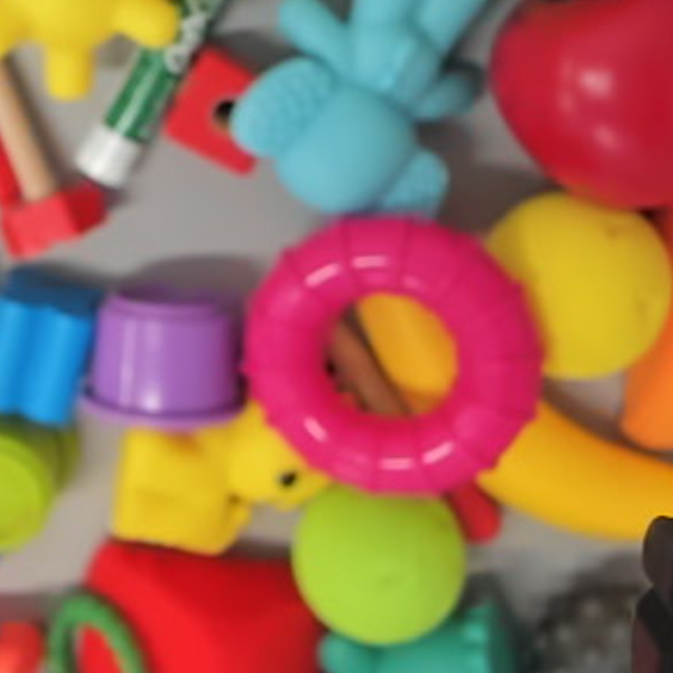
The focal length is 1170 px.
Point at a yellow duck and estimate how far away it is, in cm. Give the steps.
Pixel: (209, 479)
Edge pixels: (114, 505), (303, 463)
Size in the image = sqrt((303 - 114)^2 + (505 - 463)^2) = 194 px
True size ≈ 7.0 cm
Depth = focal length * true size / size in the image = 1170 * 7.0 / 194 = 42.2 cm
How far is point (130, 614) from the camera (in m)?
0.440
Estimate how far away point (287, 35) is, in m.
0.374
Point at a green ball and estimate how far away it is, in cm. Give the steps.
Pixel: (378, 565)
Edge pixels: (293, 557), (462, 578)
Size in the image = sqrt((462 - 293)^2 + (578 - 557)^2) = 170 px
True size ≈ 5.9 cm
Depth = focal length * true size / size in the image = 1170 * 5.9 / 170 = 40.6 cm
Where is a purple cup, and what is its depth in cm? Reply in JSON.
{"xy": [167, 355], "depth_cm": 38.3}
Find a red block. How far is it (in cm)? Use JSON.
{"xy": [209, 648], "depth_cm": 41.8}
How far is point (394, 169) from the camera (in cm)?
37.2
